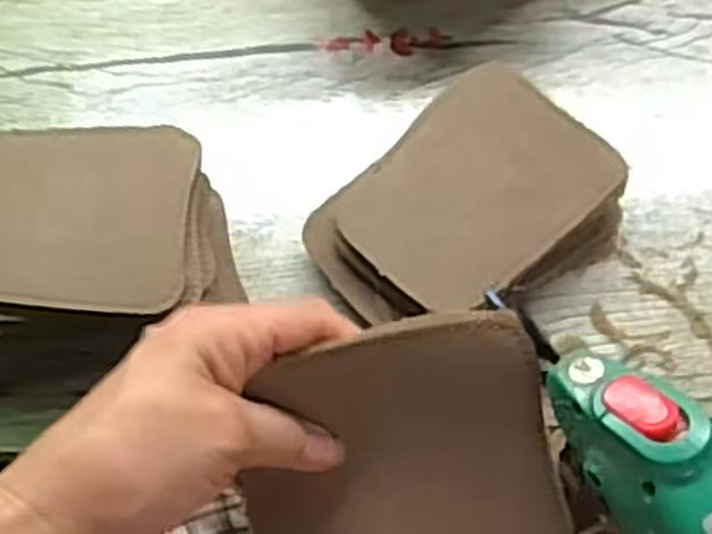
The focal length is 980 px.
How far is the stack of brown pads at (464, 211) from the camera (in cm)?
46.0
